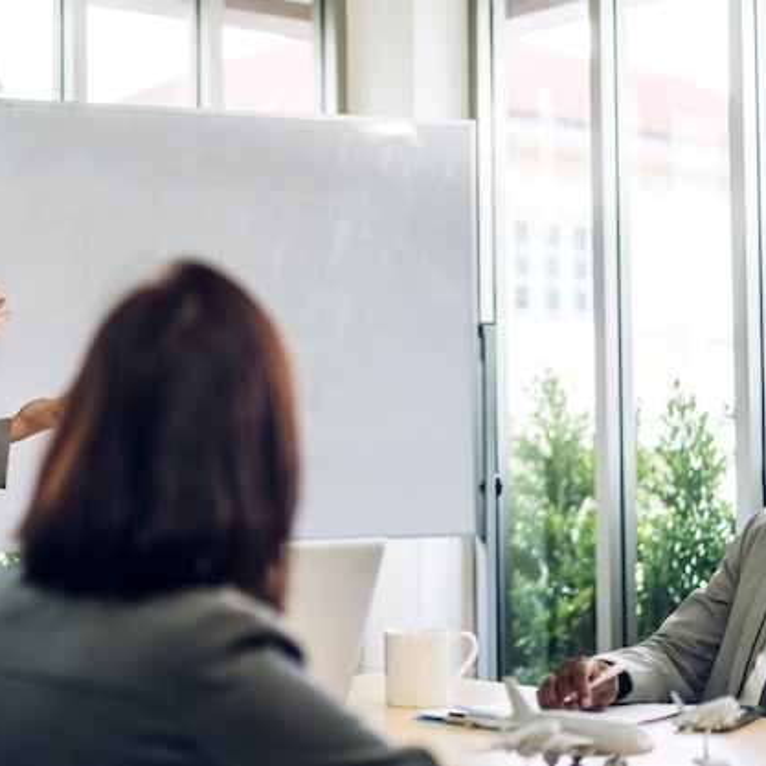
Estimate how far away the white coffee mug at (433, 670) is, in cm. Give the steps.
Endpoints: (383, 651), (478, 651)
Physical span ≈ 14.3 cm
Span in the image = 478 - 383 = 95 px
Focal length ≈ 1510 px
Distance from the camera = focal length * physical span / span in the image = 1510 * 14.3 / 95 = 227.3 cm
